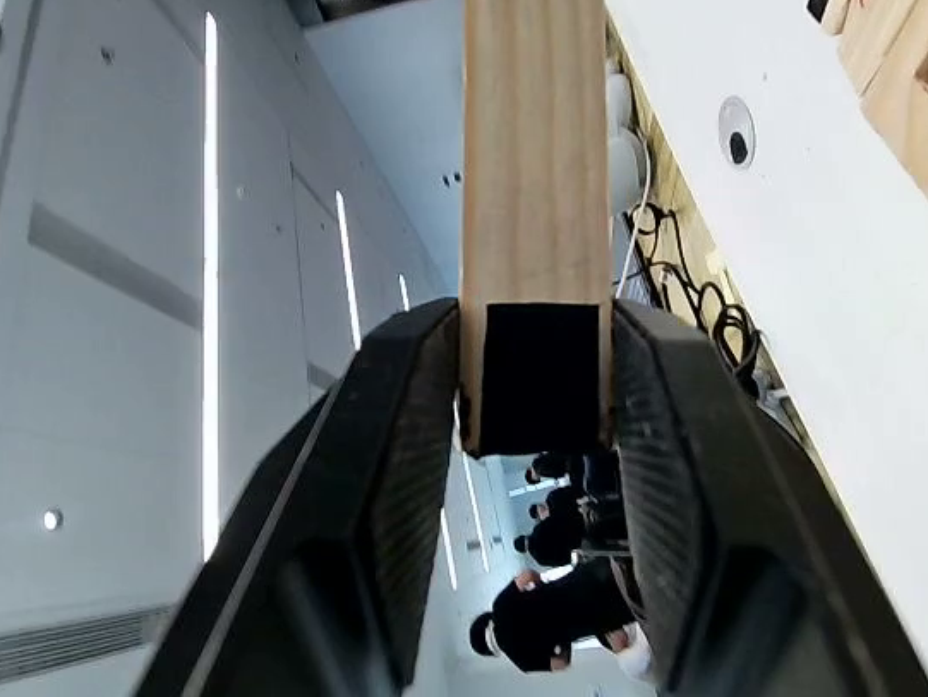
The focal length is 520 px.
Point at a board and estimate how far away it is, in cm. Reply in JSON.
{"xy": [534, 280], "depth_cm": 9.6}
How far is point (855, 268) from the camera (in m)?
0.32
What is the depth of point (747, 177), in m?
0.42
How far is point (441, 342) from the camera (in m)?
0.08
